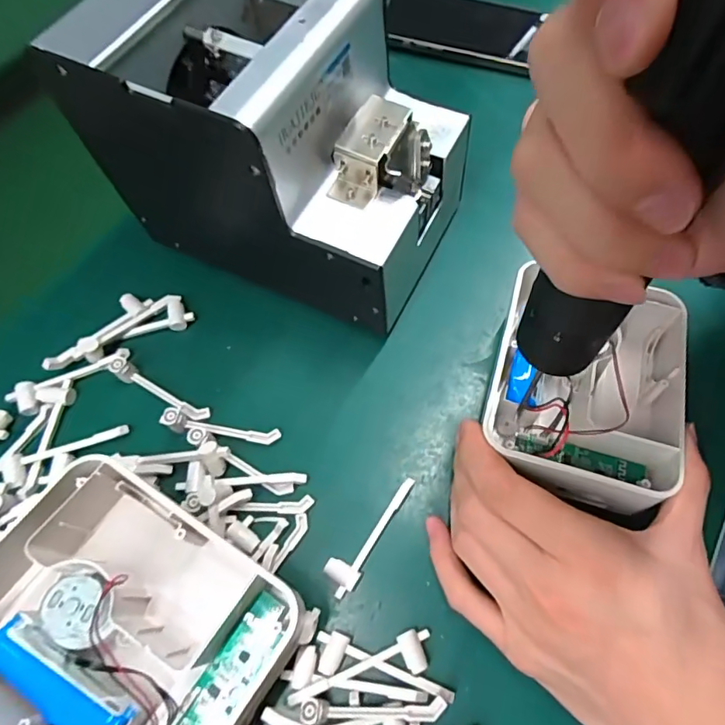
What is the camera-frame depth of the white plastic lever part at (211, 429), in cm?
29.8
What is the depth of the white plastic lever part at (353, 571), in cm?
28.0
